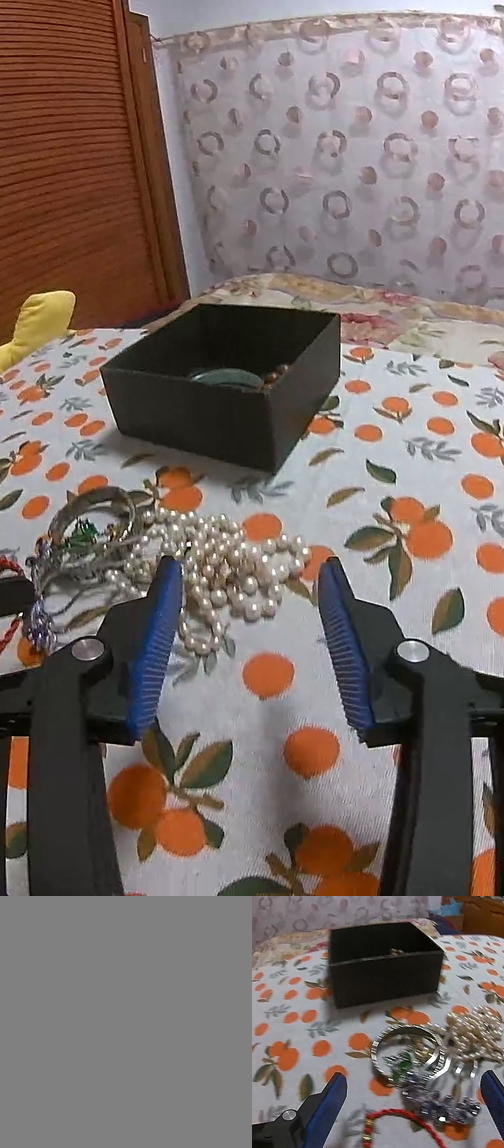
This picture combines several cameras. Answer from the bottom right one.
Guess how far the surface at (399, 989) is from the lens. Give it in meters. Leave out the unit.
0.225

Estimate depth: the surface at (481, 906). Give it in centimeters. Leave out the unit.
140.0

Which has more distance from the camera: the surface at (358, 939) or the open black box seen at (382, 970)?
surface at (358, 939)

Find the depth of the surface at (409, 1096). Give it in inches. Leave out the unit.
5.4

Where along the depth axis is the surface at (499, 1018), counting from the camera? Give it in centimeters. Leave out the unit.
20.1

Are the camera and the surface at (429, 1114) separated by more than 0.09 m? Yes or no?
Yes.

